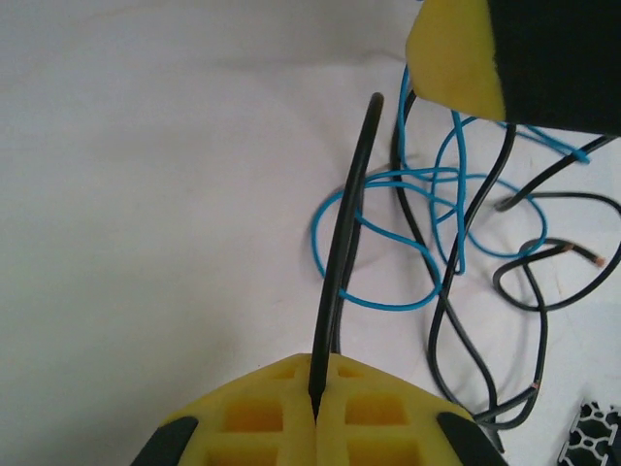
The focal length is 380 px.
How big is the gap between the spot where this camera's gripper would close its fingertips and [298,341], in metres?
0.027

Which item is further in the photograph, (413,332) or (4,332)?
(413,332)

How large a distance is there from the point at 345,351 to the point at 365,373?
0.051m

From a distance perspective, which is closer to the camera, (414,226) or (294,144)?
(294,144)

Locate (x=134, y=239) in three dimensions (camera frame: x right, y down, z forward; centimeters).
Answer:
(-4.4, 0.2, 9.5)

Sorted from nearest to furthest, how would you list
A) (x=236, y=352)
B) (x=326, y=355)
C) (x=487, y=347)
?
(x=326, y=355), (x=236, y=352), (x=487, y=347)

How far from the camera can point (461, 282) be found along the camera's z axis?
0.551 feet

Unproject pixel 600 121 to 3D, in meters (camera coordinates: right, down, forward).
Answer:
(0.046, -0.018, 0.060)

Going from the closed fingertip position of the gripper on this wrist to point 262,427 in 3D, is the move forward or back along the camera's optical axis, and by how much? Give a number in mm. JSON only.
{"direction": "back", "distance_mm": 21}

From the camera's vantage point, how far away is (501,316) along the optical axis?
184 millimetres

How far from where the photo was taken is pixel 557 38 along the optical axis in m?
0.060

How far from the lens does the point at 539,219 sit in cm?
21.1

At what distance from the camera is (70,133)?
0.289ft

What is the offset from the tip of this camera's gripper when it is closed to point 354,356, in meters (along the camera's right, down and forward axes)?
(0.013, 0.008, 0.038)

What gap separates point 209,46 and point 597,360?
0.940 ft

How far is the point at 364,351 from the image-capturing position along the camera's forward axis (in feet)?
0.441

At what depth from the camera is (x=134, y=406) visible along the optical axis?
3.64 inches

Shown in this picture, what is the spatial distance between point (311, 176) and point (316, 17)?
2.18 inches

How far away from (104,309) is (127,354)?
0.041 ft

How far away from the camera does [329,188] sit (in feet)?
0.425

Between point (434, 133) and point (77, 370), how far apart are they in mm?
150

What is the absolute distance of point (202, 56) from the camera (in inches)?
4.20

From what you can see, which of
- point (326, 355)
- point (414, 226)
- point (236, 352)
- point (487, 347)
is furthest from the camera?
point (487, 347)

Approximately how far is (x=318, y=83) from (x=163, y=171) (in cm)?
6.2

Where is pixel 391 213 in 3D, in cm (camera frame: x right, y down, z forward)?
(3.1, -0.7, 14.6)

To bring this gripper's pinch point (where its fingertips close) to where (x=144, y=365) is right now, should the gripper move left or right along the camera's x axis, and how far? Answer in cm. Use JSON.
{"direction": "left", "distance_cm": 4.3}

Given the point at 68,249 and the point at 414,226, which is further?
the point at 414,226
